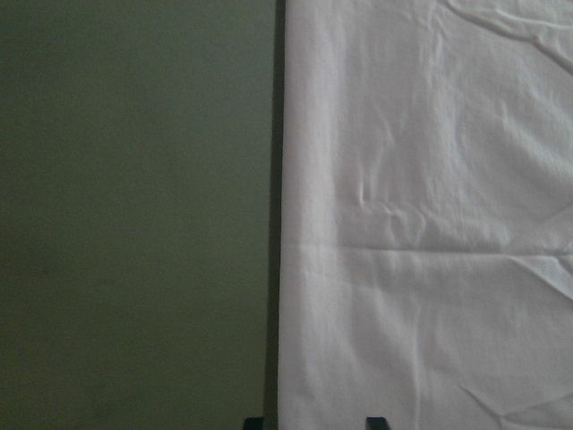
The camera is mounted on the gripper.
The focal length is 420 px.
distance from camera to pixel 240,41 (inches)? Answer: Approx. 7.3 inches.
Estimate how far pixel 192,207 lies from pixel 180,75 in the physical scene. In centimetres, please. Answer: Approx. 5.6 centimetres.
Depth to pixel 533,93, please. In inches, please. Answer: Approx. 8.5 inches.
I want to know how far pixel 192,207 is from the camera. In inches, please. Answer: Approx. 7.0 inches.
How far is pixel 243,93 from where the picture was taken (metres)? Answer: Approx. 0.184 metres.
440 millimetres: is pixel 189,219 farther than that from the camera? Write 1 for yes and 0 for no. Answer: 0
